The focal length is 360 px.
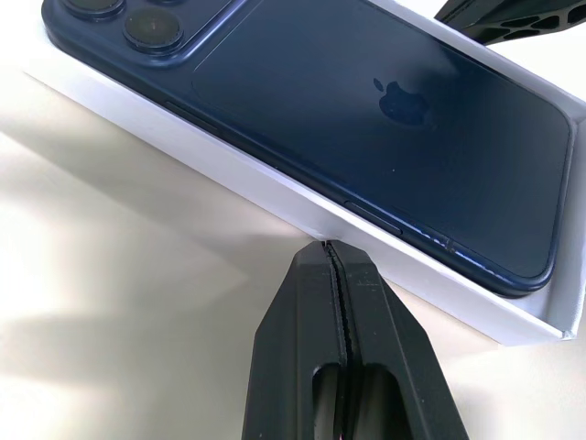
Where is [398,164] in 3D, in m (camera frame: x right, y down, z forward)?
(0.028, -0.015, 0.096)

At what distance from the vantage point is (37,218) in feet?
0.32

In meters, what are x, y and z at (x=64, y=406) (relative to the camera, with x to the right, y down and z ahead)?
(-0.053, 0.043, 0.083)

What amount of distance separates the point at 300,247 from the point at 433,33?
9.3cm

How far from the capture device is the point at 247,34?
105 millimetres

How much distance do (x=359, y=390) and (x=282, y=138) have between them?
0.06m

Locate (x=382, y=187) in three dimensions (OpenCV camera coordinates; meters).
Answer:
(0.023, -0.009, 0.092)

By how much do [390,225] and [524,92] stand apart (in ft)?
0.28

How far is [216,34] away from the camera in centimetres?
10.2

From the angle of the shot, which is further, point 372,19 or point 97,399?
point 372,19

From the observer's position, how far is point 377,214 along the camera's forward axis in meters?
0.09

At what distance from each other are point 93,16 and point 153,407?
4.04 inches

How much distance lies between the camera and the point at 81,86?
9.9cm

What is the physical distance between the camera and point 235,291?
0.10 meters

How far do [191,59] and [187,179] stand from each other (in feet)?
0.11

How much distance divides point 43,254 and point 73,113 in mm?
47

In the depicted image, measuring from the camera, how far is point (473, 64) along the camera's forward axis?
12.9 centimetres

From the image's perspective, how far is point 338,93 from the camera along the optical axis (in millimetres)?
103

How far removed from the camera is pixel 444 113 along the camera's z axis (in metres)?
0.11

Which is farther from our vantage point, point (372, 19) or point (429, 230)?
point (372, 19)
